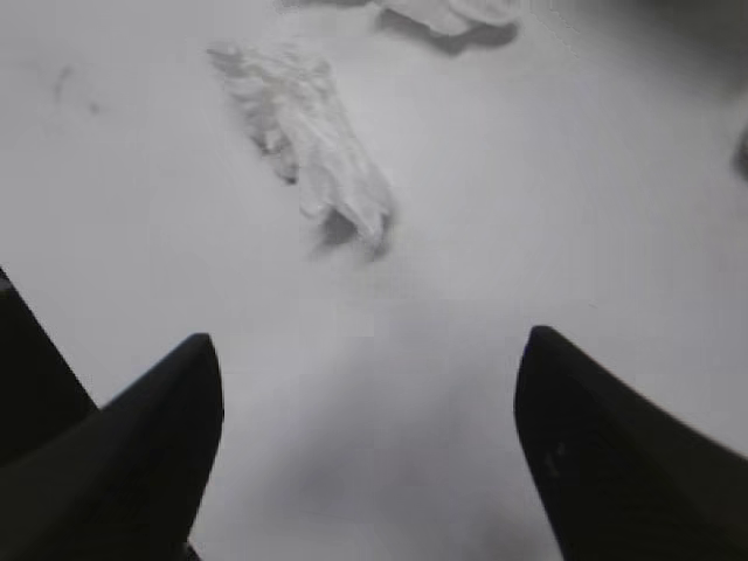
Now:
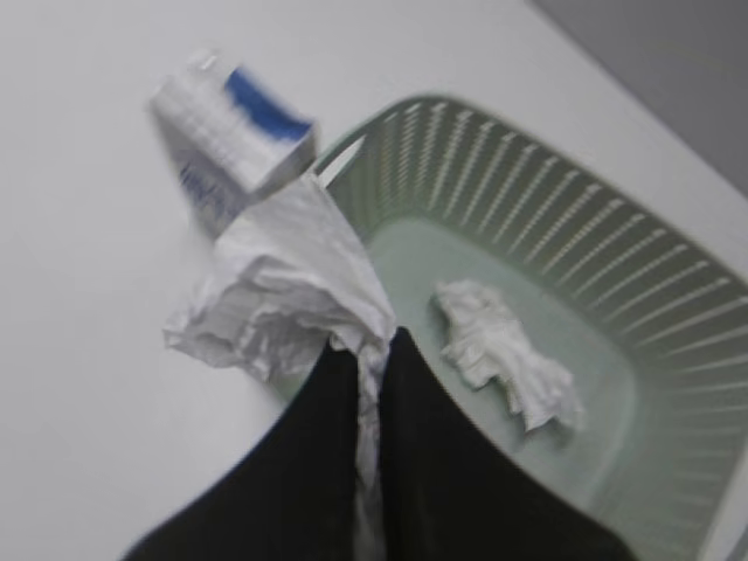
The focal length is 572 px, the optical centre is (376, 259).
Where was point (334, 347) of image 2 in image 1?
on the gripper
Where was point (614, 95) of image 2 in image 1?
out of view
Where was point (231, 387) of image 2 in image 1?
out of view
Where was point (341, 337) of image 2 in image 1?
moved
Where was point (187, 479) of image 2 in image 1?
out of view
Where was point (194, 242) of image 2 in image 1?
out of view
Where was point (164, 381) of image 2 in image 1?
out of view
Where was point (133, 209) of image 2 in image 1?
out of view
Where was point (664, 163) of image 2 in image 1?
out of view
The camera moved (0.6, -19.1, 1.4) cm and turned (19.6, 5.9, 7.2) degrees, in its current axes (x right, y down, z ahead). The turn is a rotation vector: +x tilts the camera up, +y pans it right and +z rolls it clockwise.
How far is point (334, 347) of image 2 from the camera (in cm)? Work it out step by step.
Match in image 1: it moves with the camera, so can't triangulate
Depth by eye ≈ 10.9 cm
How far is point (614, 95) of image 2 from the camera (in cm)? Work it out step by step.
Match in image 1: out of view, so can't triangulate
Depth by eye ≈ 38.9 cm
